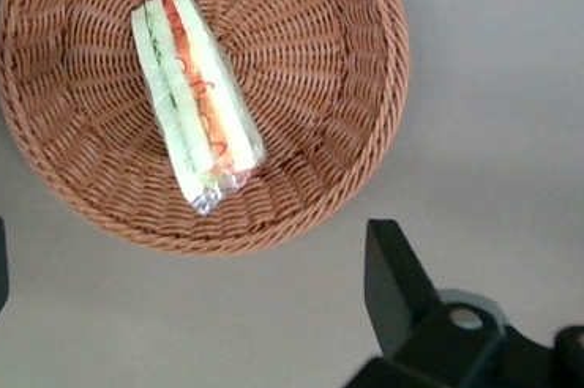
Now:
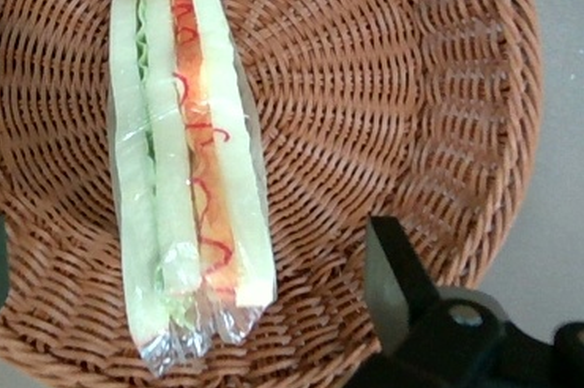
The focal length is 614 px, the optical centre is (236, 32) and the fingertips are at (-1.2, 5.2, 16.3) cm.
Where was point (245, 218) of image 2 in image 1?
[229, 126]
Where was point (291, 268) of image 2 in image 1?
[291, 152]
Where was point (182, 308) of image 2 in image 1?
[207, 179]
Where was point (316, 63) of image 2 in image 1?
[266, 24]
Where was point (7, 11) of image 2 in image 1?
[72, 42]
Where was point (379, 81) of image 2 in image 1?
[311, 23]
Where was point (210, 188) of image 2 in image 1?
[208, 115]
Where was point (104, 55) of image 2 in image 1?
[137, 54]
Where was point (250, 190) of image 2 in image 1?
[230, 111]
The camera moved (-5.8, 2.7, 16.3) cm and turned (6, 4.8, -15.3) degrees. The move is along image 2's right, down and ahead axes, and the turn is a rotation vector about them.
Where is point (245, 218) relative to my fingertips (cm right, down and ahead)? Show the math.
Same point in image 1: (229, 126)
Lens distortion: small
Corrected for the turn = (229, 126) rotated by (-6, -4.8, 15.3) degrees = (143, 181)
Shift in x = 143 - 245 = -102 px
Pixels from centre = 143 - 236 = -93 px
Depth = (focal length * move right - pixels from centre * move ahead) / shift = (614 * (-5.8) - (-93) * 16.3) / (-102) = (-3561.2 - (-1515.9)) / (-102) = -2045.3 / (-102) = 20.1 cm
Right of the camera = (x - centre x) * depth / focal length = (245 - 236) * 20.1 / 614 = 0.3 cm
Down from the camera = (y - centre y) * depth / focal length = (218 - 32) * 20.1 / 614 = 6.1 cm
From the fingertips = (right, down, depth) - fingertips = (0.3, 6.1, 20.1) - (-1.2, 5.2, 16.3) = (1.5, 0.9, 3.8) cm
Would closing now pinch that exact spot? no
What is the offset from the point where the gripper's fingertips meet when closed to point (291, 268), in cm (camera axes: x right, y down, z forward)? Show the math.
Same point in image 1: (291, 152)
Lens distortion: small
Corrected for the turn = (291, 152) rotated by (-6, -4.8, 15.3) degrees = (198, 223)
Shift in x = 198 - 291 = -93 px
Pixels from centre = 198 - 236 = -38 px
Depth = (focal length * move right - pixels from centre * move ahead) / shift = (614 * (-5.8) - (-38) * 16.3) / (-93) = (-3561.2 - (-619.4)) / (-93) = -2941.8 / (-93) = 31.6 cm
Right of the camera: about 2.8 cm
Down from the camera: about 12.3 cm
From the fingertips = (right, down, depth) - fingertips = (2.8, 12.3, 31.6) - (-1.2, 5.2, 16.3) = (4.0, 7.1, 15.3) cm
Would closing now pinch that exact spot? no
